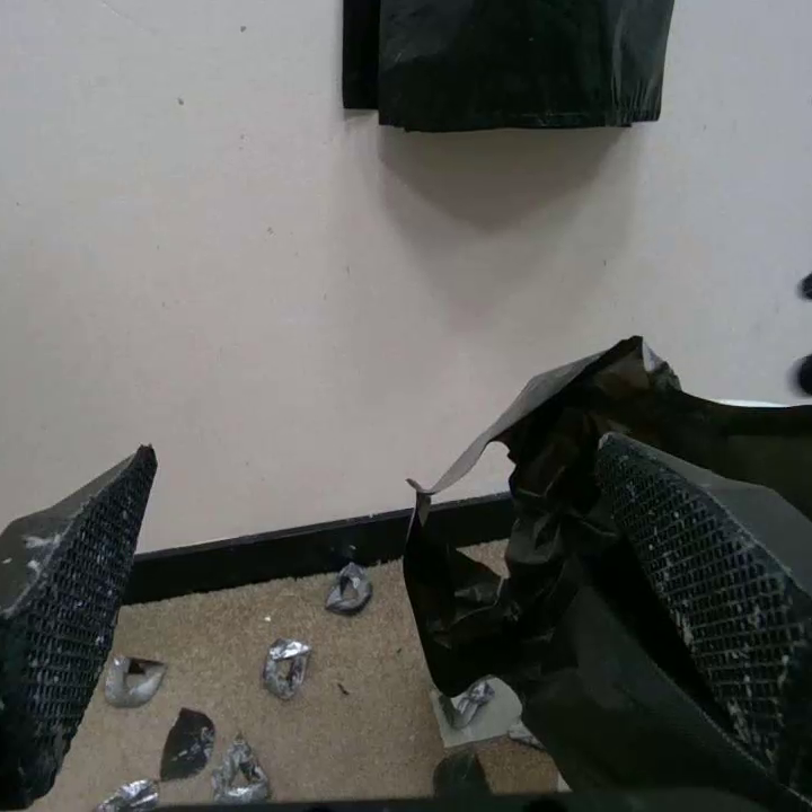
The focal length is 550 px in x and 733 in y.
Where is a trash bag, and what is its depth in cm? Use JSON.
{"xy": [440, 65], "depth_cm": 45.7}
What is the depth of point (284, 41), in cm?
48.8
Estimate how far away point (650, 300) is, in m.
0.622
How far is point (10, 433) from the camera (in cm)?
58.8
